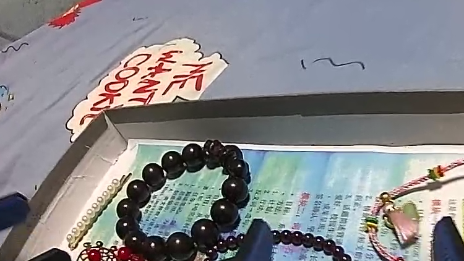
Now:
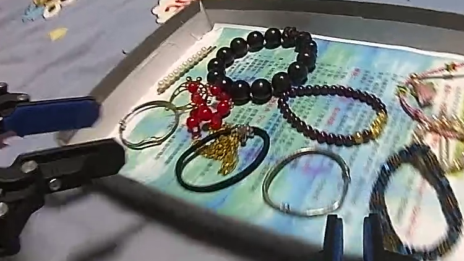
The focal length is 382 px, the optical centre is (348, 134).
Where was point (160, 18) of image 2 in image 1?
[74, 134]
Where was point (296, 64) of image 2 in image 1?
[221, 201]
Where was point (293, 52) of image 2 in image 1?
[220, 175]
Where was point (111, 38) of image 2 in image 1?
[27, 165]
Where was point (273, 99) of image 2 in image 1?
[199, 258]
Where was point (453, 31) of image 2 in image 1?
[431, 114]
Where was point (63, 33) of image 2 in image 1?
out of view
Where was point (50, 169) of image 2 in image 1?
moved
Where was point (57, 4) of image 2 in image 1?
out of view
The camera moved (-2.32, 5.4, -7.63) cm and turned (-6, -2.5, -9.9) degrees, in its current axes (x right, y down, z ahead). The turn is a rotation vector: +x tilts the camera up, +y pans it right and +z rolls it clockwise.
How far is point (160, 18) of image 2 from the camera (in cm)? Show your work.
In image 1: (74, 134)
Lens distortion: too large to triangulate
Estimated depth ≈ 35.4 cm
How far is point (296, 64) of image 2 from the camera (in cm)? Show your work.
In image 1: (221, 201)
Lens distortion: too large to triangulate
Estimated depth ≈ 26.5 cm
